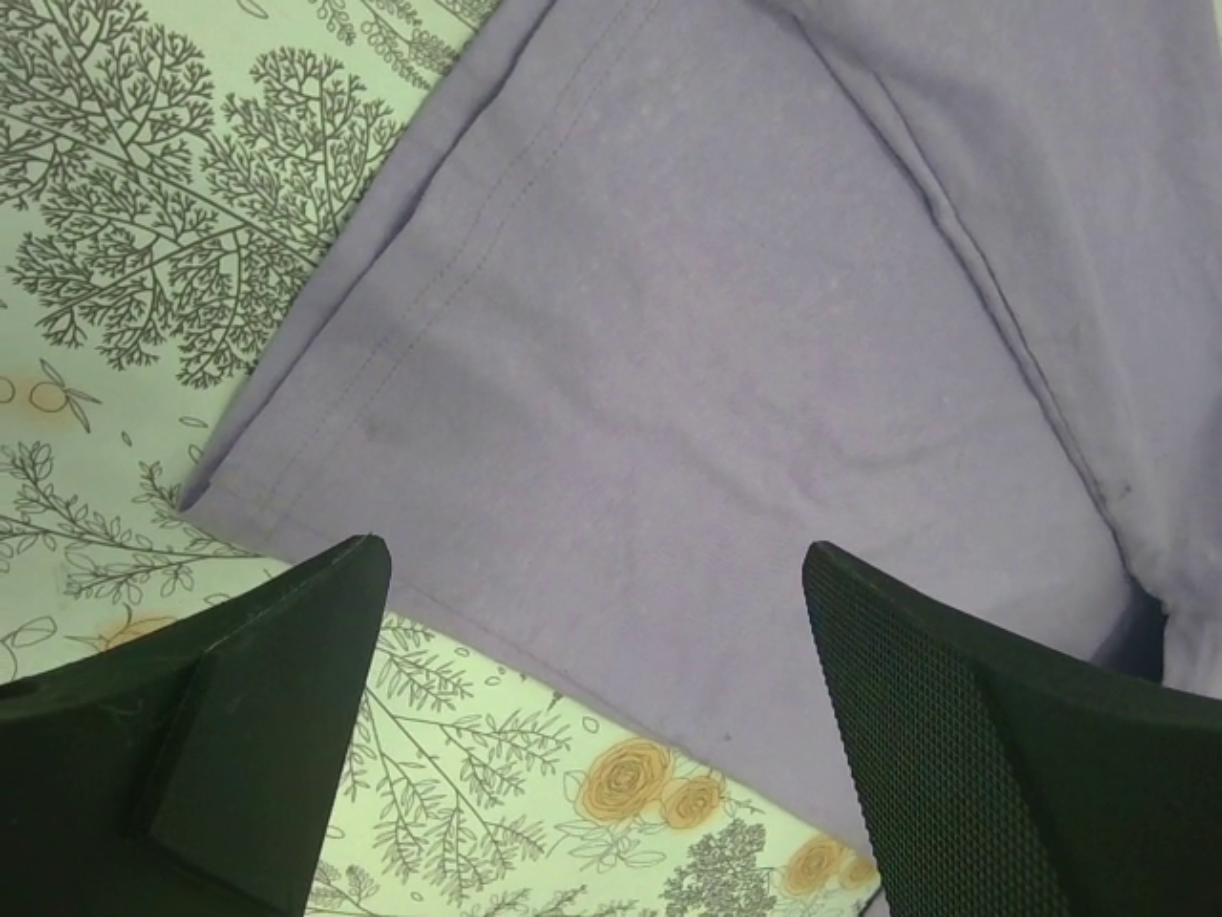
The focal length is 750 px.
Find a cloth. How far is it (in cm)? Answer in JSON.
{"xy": [659, 335], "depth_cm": 22.1}
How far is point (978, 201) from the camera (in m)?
0.24
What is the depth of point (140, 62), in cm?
14.7
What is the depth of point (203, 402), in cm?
17.5
